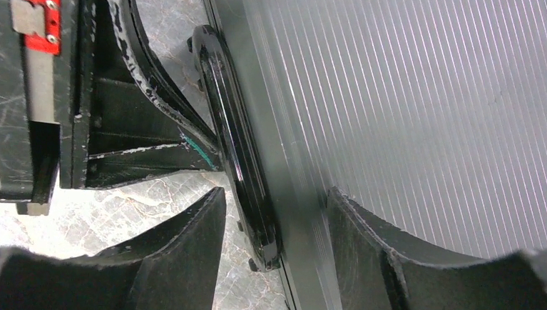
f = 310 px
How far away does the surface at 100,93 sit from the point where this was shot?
Approx. 13.0 centimetres.
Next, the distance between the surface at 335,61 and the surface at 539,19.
Approx. 13.1 centimetres.
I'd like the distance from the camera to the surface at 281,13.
Approx. 15.2 centimetres.
